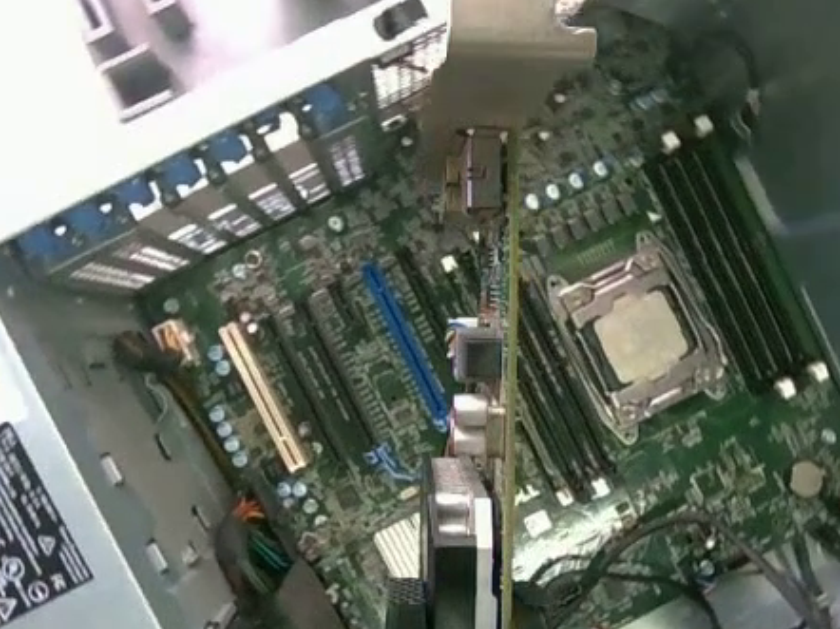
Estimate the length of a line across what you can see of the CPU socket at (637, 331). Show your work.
True size ≈ 8.2 cm
Opposite edges: (607, 268), (672, 404)
Size in pixels = √((672 − 607)² + (404 − 268)²) = 151 px
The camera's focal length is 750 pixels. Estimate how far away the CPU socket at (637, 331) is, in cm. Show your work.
Depth = focal length × true size / size in pixels = 750 × 8.2 / 151 = 40.7 cm
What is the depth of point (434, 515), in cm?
13.7
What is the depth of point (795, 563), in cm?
44.1
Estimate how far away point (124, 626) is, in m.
0.267
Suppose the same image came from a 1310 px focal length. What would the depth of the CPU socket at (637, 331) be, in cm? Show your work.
Depth = focal length × true size / size in pixels = 1310 × 8.2 / 151 = 71.1 cm
